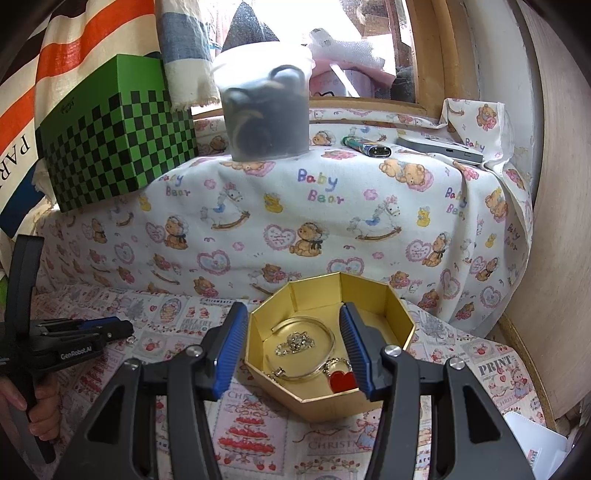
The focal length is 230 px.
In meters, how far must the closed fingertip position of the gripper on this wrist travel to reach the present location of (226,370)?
0.061

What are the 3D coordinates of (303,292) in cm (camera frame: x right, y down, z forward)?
(0.9, 4.1, 21.1)

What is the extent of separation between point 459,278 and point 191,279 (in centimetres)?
28.6

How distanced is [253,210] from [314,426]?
176 millimetres

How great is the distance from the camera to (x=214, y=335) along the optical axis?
86 millimetres

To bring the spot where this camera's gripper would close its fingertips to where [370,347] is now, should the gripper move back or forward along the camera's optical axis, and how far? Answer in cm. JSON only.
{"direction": "back", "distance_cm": 5.0}

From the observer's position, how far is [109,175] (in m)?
0.149

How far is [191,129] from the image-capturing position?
23.6 cm

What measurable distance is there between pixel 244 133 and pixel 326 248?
126 mm

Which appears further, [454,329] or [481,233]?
[454,329]

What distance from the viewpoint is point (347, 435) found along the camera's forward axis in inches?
4.29

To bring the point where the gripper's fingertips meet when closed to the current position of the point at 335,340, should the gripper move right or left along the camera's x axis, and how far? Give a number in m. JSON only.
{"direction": "right", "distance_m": 0.034}

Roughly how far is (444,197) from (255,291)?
210 mm

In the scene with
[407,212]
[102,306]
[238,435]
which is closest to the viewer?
[238,435]

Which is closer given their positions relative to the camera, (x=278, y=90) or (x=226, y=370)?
(x=226, y=370)

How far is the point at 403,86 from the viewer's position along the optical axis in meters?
0.266

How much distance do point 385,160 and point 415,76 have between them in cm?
24.2

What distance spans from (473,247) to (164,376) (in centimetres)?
24.3

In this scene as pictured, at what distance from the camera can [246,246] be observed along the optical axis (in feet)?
0.684

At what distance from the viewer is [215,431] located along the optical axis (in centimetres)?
11.7

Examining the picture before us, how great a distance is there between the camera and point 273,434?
4.63 inches

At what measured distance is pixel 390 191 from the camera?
0.163 metres

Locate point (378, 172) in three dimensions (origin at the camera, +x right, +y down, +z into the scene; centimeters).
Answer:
(6.5, -5.9, 15.9)

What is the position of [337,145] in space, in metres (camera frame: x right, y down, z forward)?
(0.049, -0.118, 0.236)

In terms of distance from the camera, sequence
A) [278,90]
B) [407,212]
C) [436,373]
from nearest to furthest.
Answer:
[436,373] < [278,90] < [407,212]

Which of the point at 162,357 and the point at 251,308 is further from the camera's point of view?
the point at 251,308

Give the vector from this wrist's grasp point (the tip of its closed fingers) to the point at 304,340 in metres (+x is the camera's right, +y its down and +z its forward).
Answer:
(0.008, 0.043, 0.057)
